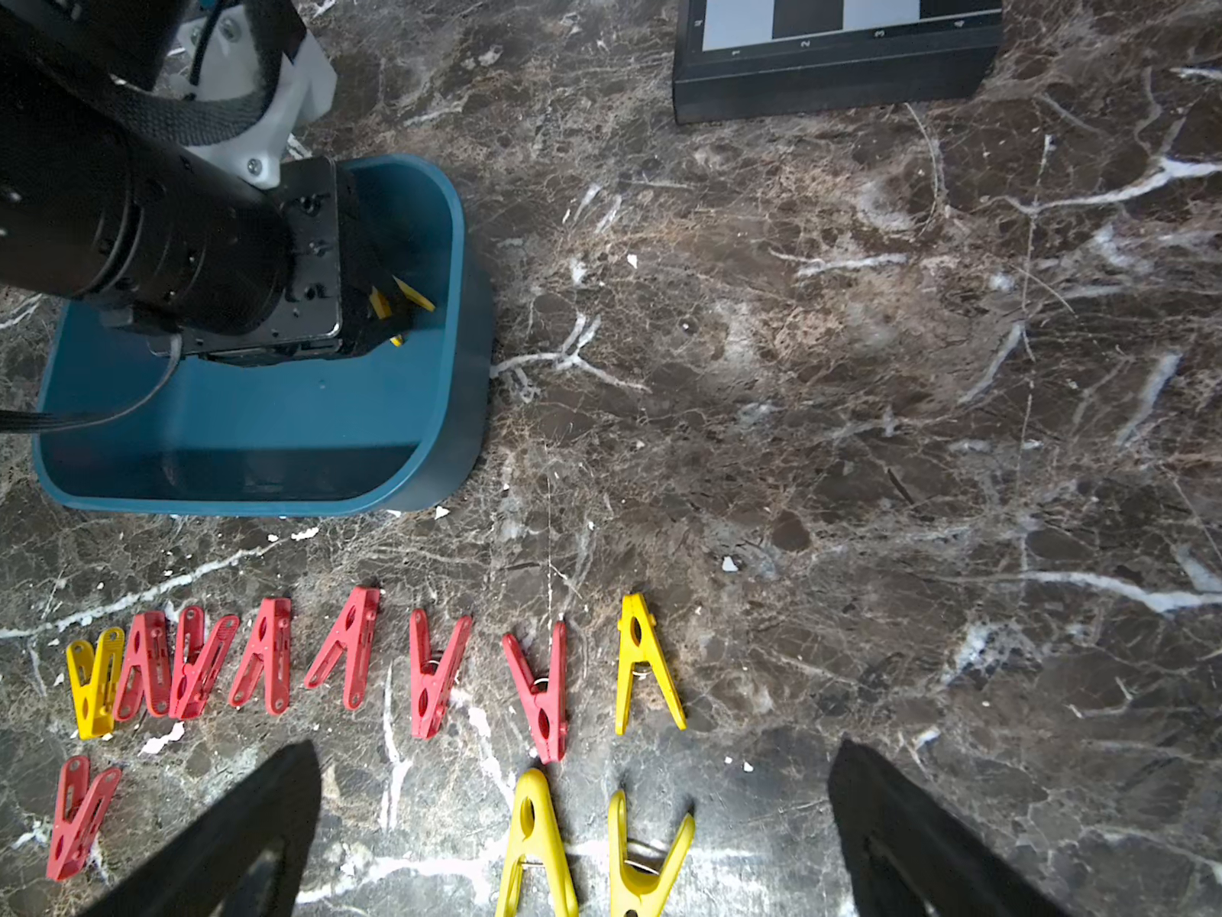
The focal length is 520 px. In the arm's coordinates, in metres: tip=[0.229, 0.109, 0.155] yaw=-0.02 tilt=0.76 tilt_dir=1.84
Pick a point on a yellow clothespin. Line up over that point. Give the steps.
Yellow clothespin: pixel (637, 622)
Where the gripper would land: (655, 680)
Offset right in the image ≈ -0.008 m
Offset up in the image ≈ 0.023 m
Image right, in the arm's axes = (cos(yaw), sin(yaw)) = (cos(-0.02), sin(-0.02)) = (1.000, -0.020)
Image up, in the arm's axes = (-sin(yaw), cos(yaw)) = (0.020, 1.000)
Move = offset right * image right + offset up * image up = -0.008 * (1.000, -0.020) + 0.023 * (0.020, 1.000) = (-0.008, 0.023) m
Target = tip + move = (0.229, 0.109) + (-0.008, 0.023) = (0.221, 0.132) m
Length of the move = sqrt((-0.008)^2 + 0.023^2) = 0.024 m
Already lined up (within 0.02 m)? 0.024 >= 0.02, so no
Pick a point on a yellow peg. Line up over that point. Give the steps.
Yellow peg: pixel (642, 886)
Where the gripper would land: (655, 680)
Offset right in the image ≈ -0.009 m
Offset up in the image ≈ -0.073 m
Image right, in the arm's axes = (cos(yaw), sin(yaw)) = (cos(-0.02), sin(-0.02)) = (1.000, -0.020)
Image up, in the arm's axes = (-sin(yaw), cos(yaw)) = (0.020, 1.000)
Move = offset right * image right + offset up * image up = -0.009 * (1.000, -0.020) + (-0.073) * (0.020, 1.000) = (-0.010, -0.073) m
Target = tip + move = (0.229, 0.109) + (-0.010, -0.073) = (0.219, 0.036) m
Length of the move = sqrt((-0.010)^2 + (-0.073)^2) = 0.074 m
Already lined up (within 0.02 m)? 0.074 >= 0.02, so no
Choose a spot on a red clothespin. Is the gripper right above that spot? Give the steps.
Red clothespin: pixel (541, 701)
Where the gripper would land: (655, 680)
Offset right in the image ≈ -0.052 m
Offset up in the image ≈ -0.010 m
Image right, in the arm's axes = (cos(yaw), sin(yaw)) = (cos(-0.02), sin(-0.02)) = (1.000, -0.020)
Image up, in the arm's axes = (-sin(yaw), cos(yaw)) = (0.020, 1.000)
Move = offset right * image right + offset up * image up = -0.052 * (1.000, -0.020) + (-0.010) * (0.020, 1.000) = (-0.052, -0.009) m
Target = tip + move = (0.229, 0.109) + (-0.052, -0.009) = (0.177, 0.100) m
Length of the move = sqrt((-0.052)^2 + (-0.009)^2) = 0.053 m
Lined up (within 0.02 m)? 0.053 >= 0.02, so no
